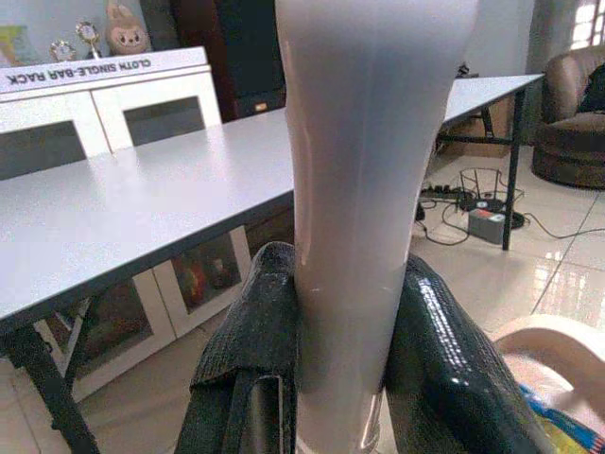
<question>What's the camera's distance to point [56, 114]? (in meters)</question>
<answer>approximately 0.865 meters</answer>
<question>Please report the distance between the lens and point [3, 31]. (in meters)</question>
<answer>approximately 0.996 meters</answer>
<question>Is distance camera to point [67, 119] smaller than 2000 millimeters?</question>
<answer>yep</answer>
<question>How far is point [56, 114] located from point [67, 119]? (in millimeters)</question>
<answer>approximately 24 millimeters</answer>
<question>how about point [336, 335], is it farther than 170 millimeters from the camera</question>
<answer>nope</answer>
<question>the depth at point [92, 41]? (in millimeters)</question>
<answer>approximately 1116 millimeters</answer>
